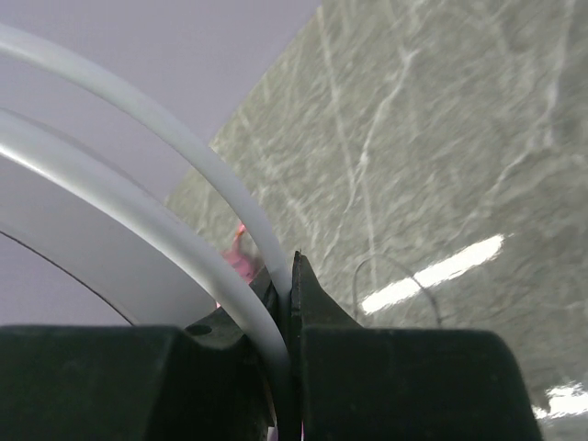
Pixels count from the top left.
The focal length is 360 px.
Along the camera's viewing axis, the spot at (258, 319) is 0.080 metres out.
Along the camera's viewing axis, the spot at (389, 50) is 0.480 metres out.
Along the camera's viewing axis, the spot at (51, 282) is 0.851 metres out.
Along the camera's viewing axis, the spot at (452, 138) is 0.415 metres out.
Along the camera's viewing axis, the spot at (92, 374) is 0.031 metres out.
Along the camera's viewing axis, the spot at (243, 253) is 0.687 metres out.
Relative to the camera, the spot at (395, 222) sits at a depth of 0.464 metres.
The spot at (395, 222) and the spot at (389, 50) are 0.231 metres apart.
